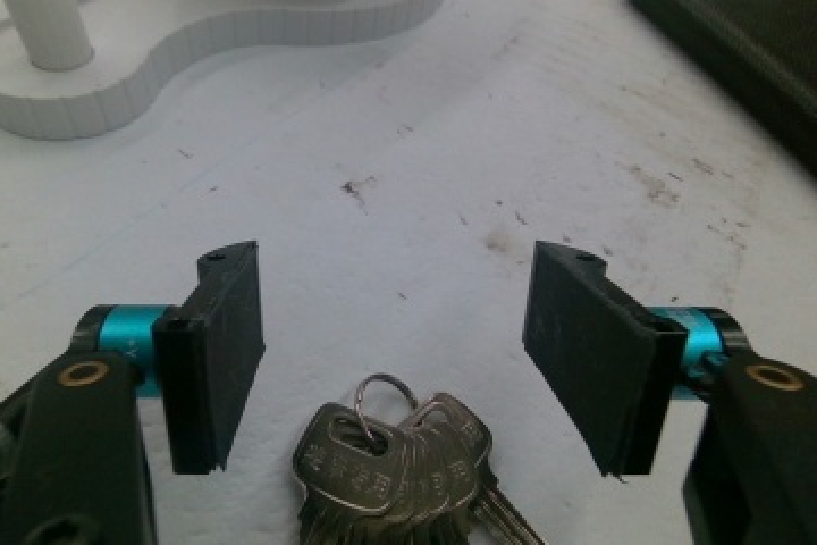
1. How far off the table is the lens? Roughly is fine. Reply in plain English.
It's 12 cm up.
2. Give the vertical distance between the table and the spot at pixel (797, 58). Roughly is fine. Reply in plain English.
It's 2 cm up.
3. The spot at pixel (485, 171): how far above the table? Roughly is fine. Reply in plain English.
Its height is 0 cm.
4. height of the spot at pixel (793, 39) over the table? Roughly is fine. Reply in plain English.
Its height is 2 cm.
